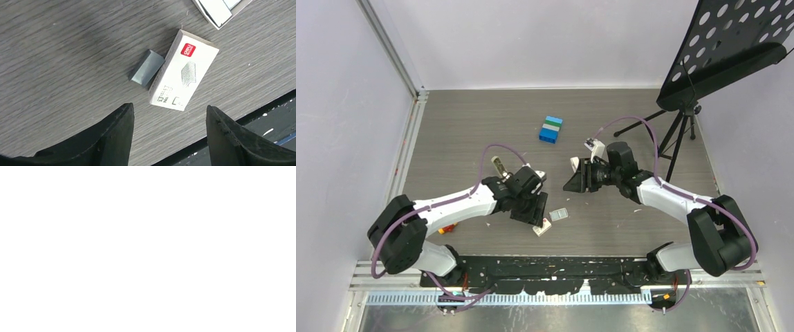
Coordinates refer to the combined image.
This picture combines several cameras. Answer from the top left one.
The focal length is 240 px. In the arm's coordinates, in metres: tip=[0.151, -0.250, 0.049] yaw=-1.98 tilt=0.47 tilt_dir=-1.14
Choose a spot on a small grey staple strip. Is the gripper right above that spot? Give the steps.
Small grey staple strip: at (147, 67)
Going straight down, the gripper lands at: (158, 91)
Error right in the image ≈ -0.005 m
Error up in the image ≈ 0.013 m
Image right, in the arm's axes = (cos(yaw), sin(yaw)) = (cos(-1.98), sin(-1.98)) = (-0.398, -0.917)
Image up, in the arm's axes = (-sin(yaw), cos(yaw)) = (0.917, -0.398)
Move = error right × image right + error up × image up = -0.005 × (-0.398, -0.917) + 0.013 × (0.917, -0.398) = (0.014, -0.001) m
Target = tip + move = (0.151, -0.250) + (0.014, -0.001) = (0.165, -0.251) m
Distance to move = √(0.014² + (-0.001)²) = 0.014 m
Lined up (within 0.02 m)? 0.014 < 0.02, so yes
